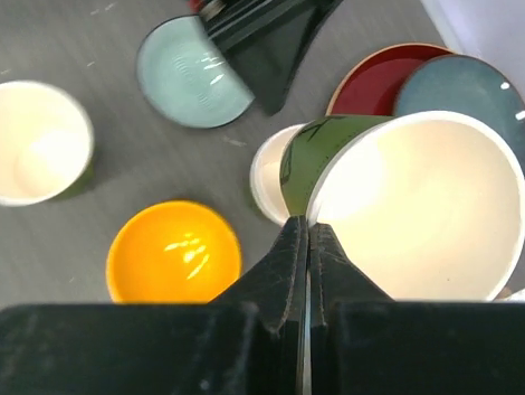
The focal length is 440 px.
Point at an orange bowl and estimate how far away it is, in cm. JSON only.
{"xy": [174, 253], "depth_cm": 41.4}
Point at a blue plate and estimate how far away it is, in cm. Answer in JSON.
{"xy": [187, 80], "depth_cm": 45.2}
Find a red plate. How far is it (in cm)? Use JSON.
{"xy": [368, 91], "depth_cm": 53.5}
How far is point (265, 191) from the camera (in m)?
0.349
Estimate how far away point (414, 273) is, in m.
0.187
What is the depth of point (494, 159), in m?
0.163
